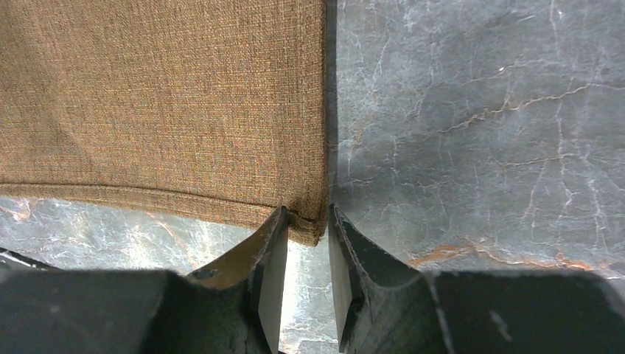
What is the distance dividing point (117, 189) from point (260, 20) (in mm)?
136

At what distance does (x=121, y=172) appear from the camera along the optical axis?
19.0cm

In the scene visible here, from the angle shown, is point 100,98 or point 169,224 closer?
point 100,98

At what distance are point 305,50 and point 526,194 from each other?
10.5 cm

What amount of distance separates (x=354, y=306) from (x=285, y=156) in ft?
0.313

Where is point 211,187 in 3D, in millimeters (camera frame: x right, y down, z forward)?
(-53, 5, 171)

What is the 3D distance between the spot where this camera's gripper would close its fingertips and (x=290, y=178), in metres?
0.019

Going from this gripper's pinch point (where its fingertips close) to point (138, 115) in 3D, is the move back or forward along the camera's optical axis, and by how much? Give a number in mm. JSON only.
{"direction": "forward", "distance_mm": 20}

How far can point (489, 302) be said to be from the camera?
0.032 meters

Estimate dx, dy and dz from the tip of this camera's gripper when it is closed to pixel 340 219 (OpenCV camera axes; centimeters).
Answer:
(1.3, -0.1, -2.5)

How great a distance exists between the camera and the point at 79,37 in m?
0.162

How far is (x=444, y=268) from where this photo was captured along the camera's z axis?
0.148 meters

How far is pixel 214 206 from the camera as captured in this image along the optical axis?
173mm

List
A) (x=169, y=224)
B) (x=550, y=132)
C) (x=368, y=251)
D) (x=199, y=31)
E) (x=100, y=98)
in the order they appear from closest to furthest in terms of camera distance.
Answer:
(x=368, y=251), (x=550, y=132), (x=199, y=31), (x=100, y=98), (x=169, y=224)

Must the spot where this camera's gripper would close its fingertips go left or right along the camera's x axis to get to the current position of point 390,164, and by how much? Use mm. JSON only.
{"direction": "right", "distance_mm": 36}

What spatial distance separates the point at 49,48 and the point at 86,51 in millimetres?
26

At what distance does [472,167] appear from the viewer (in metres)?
0.127

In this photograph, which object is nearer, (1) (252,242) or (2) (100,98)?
(1) (252,242)

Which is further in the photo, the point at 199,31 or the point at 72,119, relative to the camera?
the point at 72,119

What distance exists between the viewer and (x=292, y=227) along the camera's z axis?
0.520 ft

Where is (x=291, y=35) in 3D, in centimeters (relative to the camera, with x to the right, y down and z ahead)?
(-0.8, -5.7, 12.8)

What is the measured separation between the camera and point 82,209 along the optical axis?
0.224m

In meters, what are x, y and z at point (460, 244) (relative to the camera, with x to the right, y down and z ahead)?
(0.067, 0.030, 0.141)

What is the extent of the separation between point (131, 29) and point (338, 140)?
0.113 metres

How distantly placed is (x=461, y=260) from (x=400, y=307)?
11.7 centimetres

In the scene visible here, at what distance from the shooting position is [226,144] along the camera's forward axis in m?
0.158

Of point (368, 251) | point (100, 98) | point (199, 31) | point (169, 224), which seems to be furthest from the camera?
point (169, 224)
